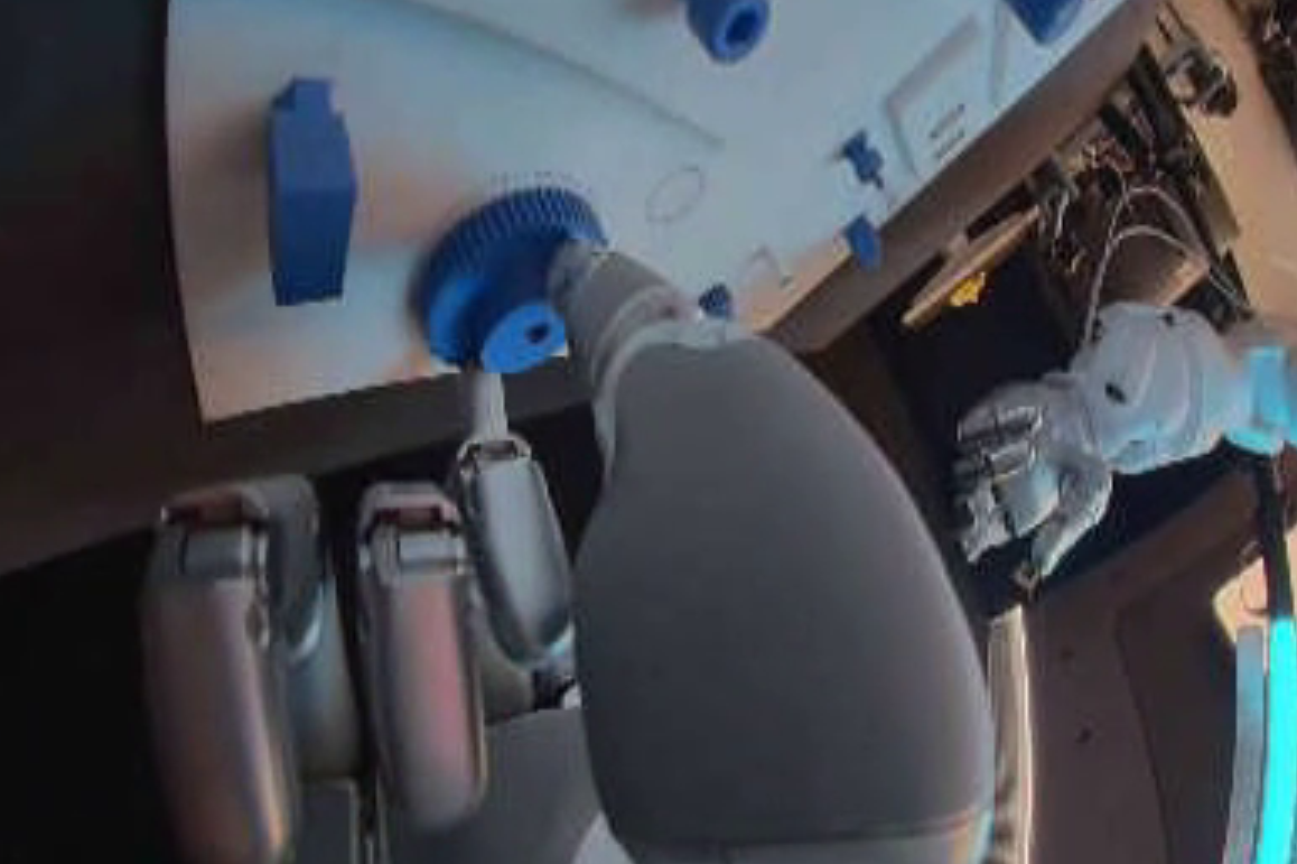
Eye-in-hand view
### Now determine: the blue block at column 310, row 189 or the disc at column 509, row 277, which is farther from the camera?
The disc.

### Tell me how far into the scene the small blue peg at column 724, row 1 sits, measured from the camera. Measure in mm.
About 59 mm.

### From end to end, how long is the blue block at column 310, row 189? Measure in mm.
About 32 mm.

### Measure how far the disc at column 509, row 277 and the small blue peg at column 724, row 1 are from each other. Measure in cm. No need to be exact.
About 8 cm.

